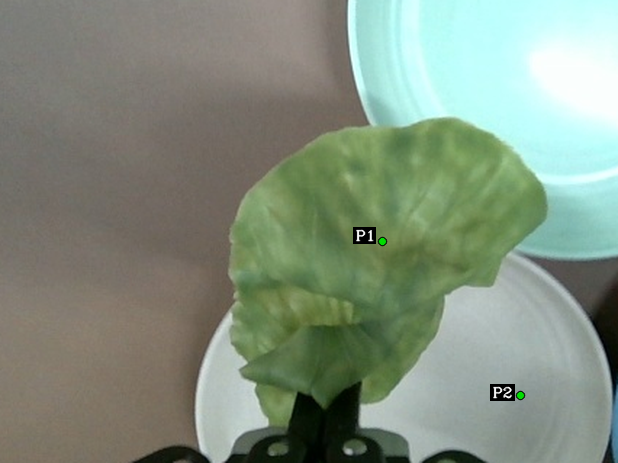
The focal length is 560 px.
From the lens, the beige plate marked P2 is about 0.282 m away.
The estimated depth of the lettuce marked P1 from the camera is 0.148 m.
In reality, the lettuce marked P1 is 0.065 m wide.
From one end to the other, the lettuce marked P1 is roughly 0.091 m.
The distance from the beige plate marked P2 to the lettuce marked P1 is 0.174 m.
